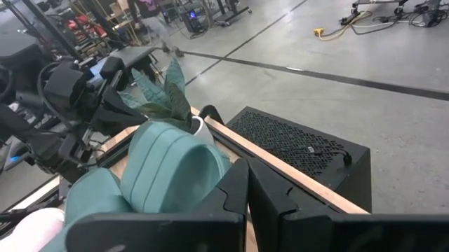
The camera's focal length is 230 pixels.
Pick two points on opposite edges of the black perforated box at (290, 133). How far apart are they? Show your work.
Actual size ≈ 59.5 cm
Endpoints: (247, 107), (370, 181)
Size in pixels = sqrt((370 - 247)^2 + (181 - 107)^2) = 144 px
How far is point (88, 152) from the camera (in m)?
0.38
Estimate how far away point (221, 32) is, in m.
4.28
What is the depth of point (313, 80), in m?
2.08
